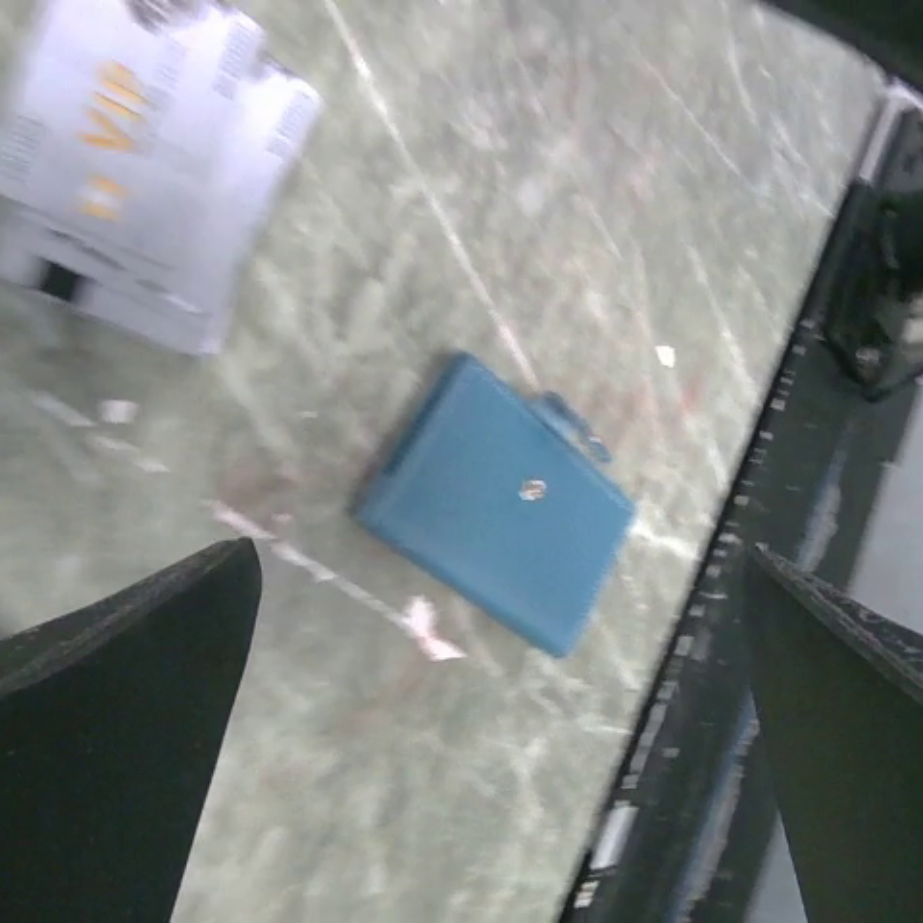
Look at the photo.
Measured along the approach axis, the fingertips are short of the card holder located at (495, 504) by 10.7 cm.
Centering the tool tip on the card holder located at (495, 504) calls for a sideways translation of 0.8 cm to the left.
